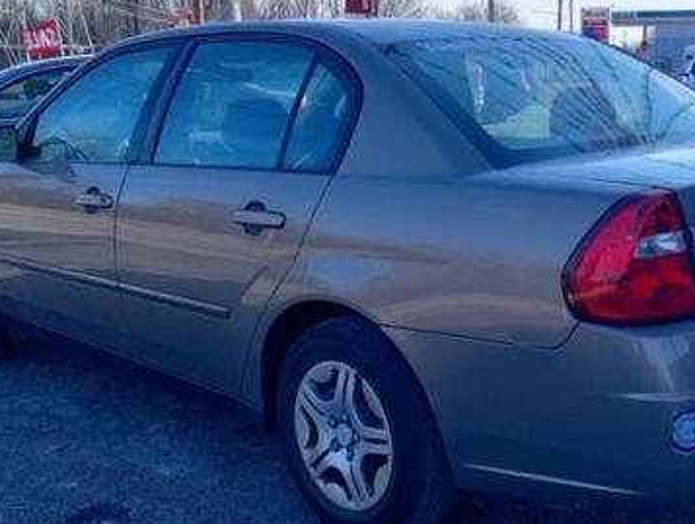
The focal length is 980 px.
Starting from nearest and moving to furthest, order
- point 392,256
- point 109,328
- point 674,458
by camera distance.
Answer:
point 674,458, point 392,256, point 109,328

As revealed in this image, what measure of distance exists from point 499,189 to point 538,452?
697mm

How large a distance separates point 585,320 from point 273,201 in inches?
47.0

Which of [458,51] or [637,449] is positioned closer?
[637,449]

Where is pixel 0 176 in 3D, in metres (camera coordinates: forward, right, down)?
(4.63, -1.56, -0.38)

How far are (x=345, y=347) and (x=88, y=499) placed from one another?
1242mm

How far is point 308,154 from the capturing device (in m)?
3.16

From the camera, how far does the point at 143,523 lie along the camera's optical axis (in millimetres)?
3348

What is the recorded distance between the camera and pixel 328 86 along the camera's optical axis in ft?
10.5

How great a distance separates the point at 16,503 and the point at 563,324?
2161mm

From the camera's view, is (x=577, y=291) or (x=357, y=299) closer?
(x=577, y=291)

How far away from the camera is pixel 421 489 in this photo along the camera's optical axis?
2.84 metres

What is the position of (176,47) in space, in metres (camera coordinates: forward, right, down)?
(3.89, -0.65, -0.82)

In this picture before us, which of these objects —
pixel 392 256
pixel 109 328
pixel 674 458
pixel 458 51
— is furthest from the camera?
pixel 109 328

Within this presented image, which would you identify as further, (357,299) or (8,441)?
(8,441)

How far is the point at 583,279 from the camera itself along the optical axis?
2.34 m

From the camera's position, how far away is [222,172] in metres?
3.41

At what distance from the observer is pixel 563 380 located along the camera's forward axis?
240cm

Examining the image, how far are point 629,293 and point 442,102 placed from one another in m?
0.92

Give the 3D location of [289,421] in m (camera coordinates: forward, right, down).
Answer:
(3.23, -0.19, 0.52)

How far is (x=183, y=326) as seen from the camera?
11.9 feet

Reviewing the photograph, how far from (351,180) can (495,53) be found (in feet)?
2.52

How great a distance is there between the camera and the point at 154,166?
12.2 ft
